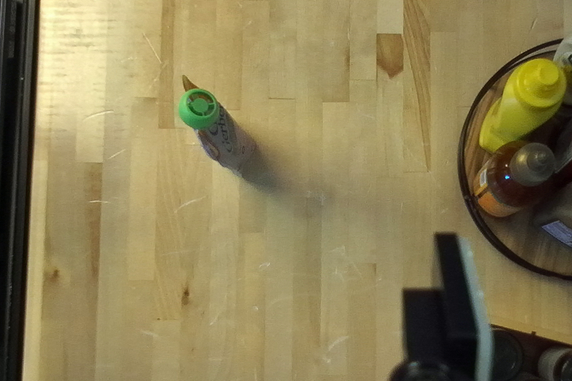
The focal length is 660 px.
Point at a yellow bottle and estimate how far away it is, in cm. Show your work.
Position in the image: (521, 110)
Edges: (501, 94), (544, 121)
Apparent size = √((544 - 501)² + (121 - 94)²) = 51 px
True size ≈ 4.2 cm
Depth = focal length · true size / apparent size = 660 · 4.2 / 51 = 54.4 cm
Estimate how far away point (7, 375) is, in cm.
66.9
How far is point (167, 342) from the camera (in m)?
0.672
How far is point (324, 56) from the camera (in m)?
0.696
